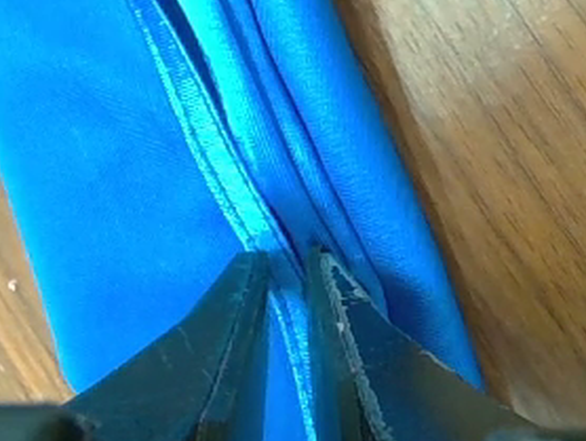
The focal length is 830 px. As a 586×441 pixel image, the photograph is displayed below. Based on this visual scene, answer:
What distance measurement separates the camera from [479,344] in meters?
0.146

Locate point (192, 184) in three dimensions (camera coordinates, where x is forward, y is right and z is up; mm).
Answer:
(150, -18, 7)

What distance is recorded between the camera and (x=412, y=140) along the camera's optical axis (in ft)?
0.450

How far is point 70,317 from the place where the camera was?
172 mm

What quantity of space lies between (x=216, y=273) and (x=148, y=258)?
15mm

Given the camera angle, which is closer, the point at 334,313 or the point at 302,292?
the point at 334,313

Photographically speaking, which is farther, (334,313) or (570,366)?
(570,366)

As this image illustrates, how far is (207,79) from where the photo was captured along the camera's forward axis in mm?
137

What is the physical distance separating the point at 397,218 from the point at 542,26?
0.126 ft

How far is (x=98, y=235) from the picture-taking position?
0.532 ft

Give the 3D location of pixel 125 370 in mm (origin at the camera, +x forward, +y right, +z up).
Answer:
(92, -18, -16)

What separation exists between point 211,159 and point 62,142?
34 millimetres

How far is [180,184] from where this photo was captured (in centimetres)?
15.1

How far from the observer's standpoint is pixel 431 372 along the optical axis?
3.62 inches

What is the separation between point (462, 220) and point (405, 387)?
5.6cm

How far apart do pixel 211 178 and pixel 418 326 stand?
4.4cm

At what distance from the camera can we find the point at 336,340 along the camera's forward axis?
0.103 meters

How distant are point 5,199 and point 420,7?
119 millimetres

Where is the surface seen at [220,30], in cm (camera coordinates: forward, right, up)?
(13.1, -1.2, 3.0)

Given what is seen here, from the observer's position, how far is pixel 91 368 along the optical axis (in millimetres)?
174
